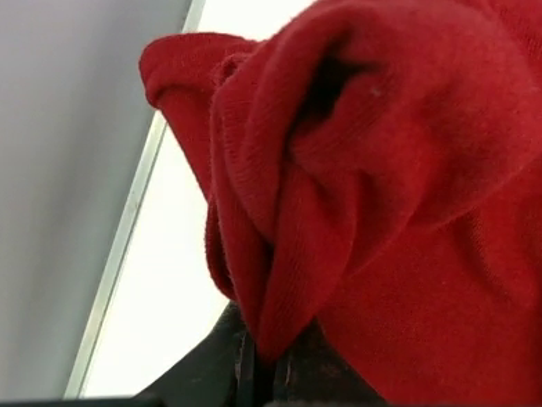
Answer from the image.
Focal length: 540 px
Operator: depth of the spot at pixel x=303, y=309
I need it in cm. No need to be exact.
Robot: About 10 centimeters.
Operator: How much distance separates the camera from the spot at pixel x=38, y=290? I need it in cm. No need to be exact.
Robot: About 21 centimeters.
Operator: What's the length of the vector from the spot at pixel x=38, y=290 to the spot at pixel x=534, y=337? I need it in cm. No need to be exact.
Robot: About 18 centimeters.
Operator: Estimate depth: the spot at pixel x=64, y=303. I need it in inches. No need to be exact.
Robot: About 9 inches.
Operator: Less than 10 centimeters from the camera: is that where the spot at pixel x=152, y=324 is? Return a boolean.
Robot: False
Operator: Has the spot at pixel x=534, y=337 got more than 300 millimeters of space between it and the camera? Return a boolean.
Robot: False
